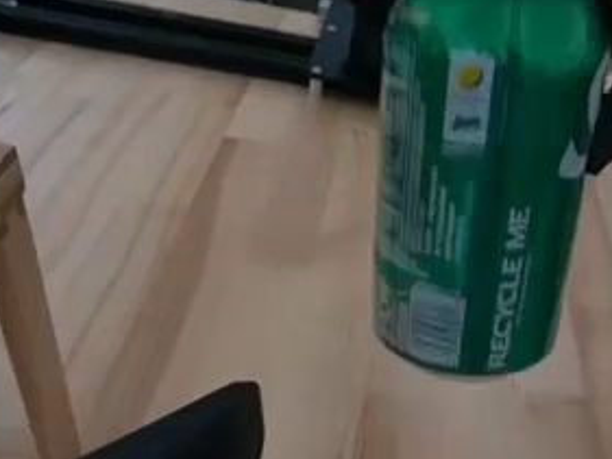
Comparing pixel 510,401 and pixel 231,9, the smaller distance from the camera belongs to pixel 510,401.
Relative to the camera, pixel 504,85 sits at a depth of 0.179 metres.
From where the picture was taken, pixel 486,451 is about 0.370 metres away.
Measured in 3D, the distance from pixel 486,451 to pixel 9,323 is 0.238 metres.
